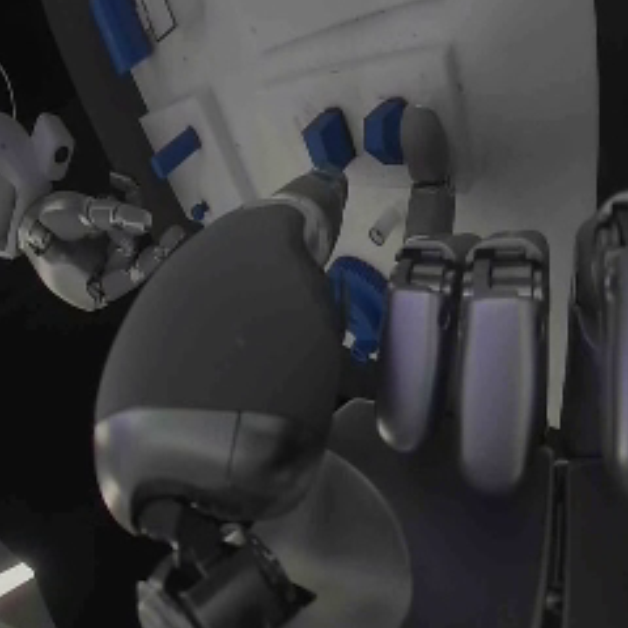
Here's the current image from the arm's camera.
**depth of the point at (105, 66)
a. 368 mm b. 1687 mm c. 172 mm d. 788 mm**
a

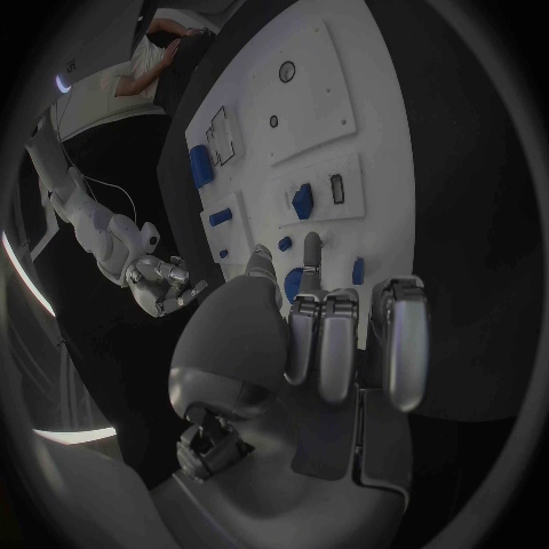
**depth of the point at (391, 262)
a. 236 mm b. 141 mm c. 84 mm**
b

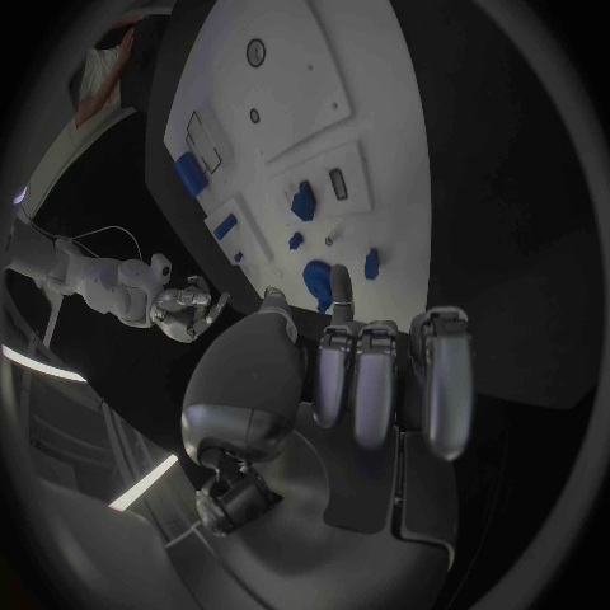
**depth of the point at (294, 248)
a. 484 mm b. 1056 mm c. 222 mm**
c

